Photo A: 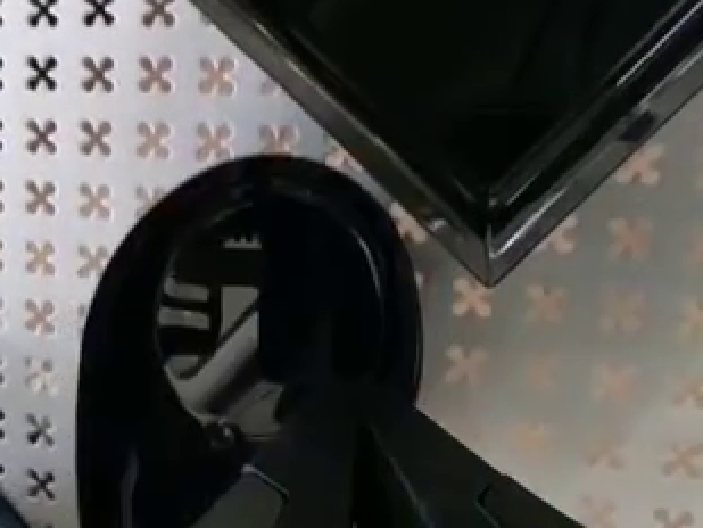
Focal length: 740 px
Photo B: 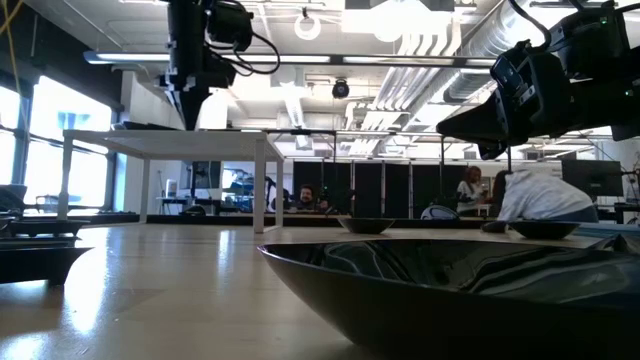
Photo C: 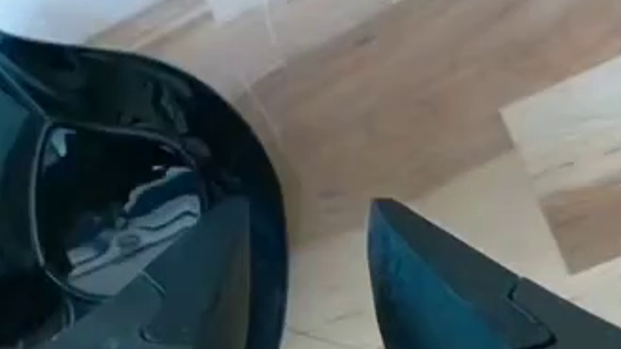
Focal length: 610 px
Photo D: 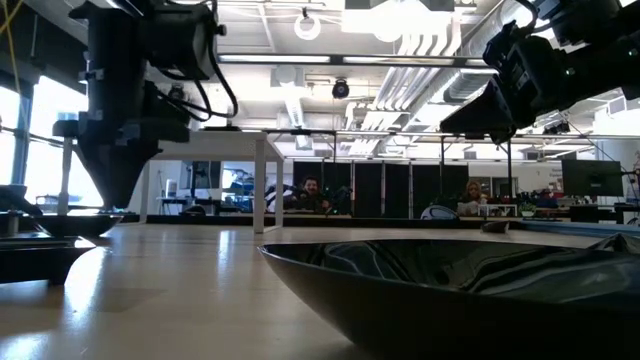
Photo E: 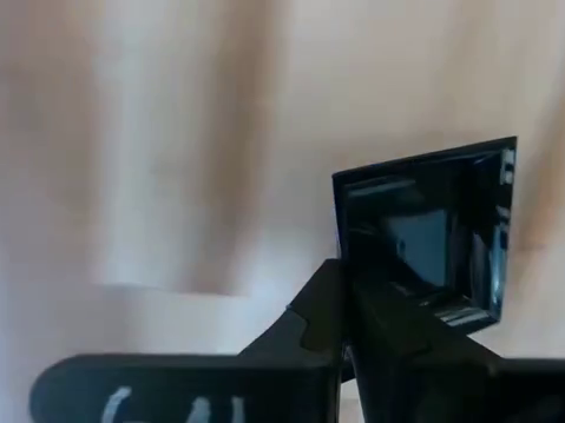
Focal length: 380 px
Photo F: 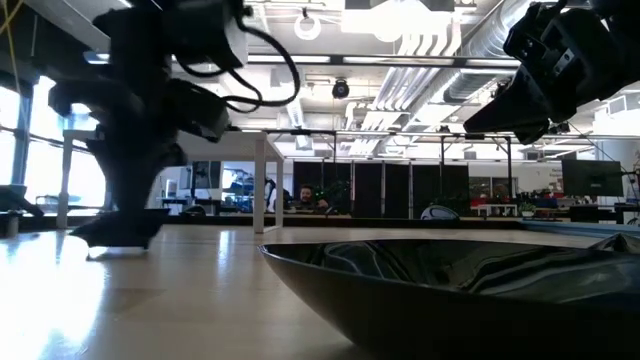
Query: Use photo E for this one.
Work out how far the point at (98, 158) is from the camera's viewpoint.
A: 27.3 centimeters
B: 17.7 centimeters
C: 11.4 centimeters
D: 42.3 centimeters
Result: C
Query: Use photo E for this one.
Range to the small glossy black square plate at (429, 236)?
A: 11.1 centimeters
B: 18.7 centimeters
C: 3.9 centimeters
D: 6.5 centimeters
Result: A
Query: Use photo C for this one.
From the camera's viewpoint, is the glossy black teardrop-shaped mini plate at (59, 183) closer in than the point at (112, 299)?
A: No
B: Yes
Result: A
